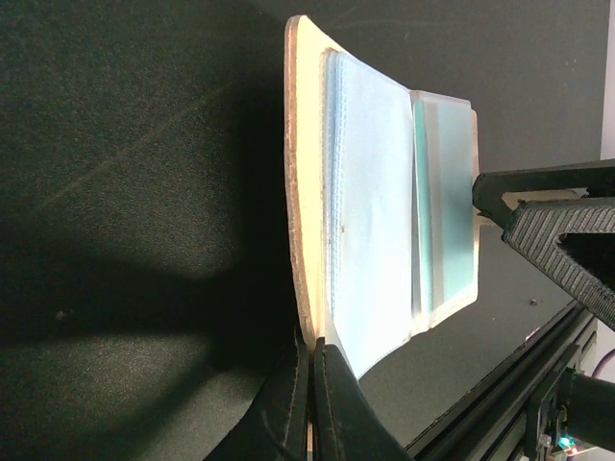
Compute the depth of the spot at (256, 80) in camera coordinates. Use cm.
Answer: The spot at (256, 80) sits 10.2 centimetres from the camera.
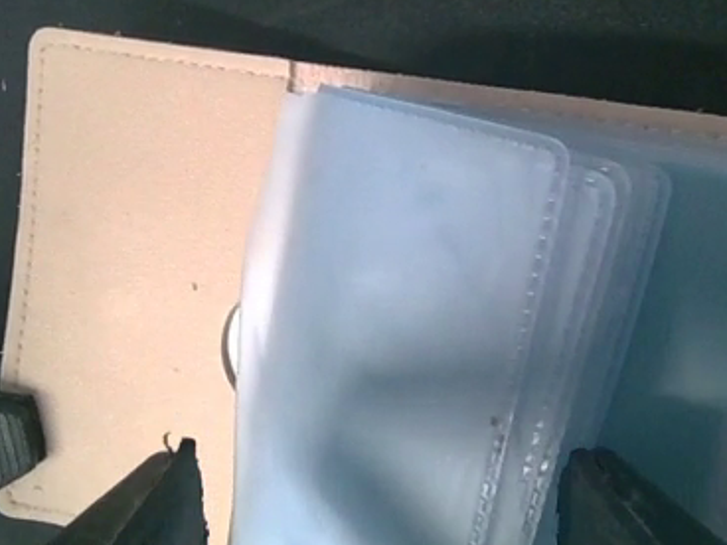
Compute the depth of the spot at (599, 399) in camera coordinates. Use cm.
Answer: The spot at (599, 399) sits 9.7 centimetres from the camera.
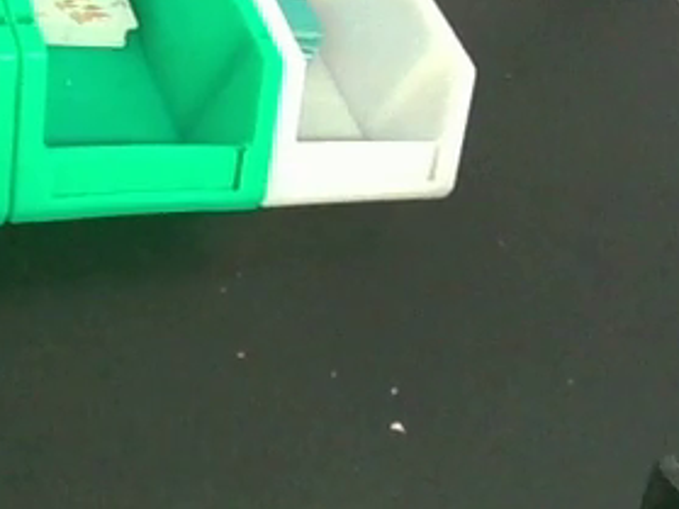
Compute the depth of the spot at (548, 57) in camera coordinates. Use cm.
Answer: The spot at (548, 57) sits 69.6 centimetres from the camera.
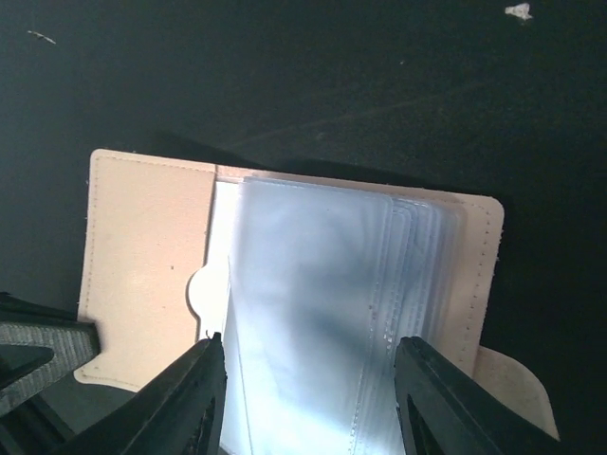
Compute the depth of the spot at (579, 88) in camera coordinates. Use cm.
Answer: The spot at (579, 88) sits 9.3 centimetres from the camera.
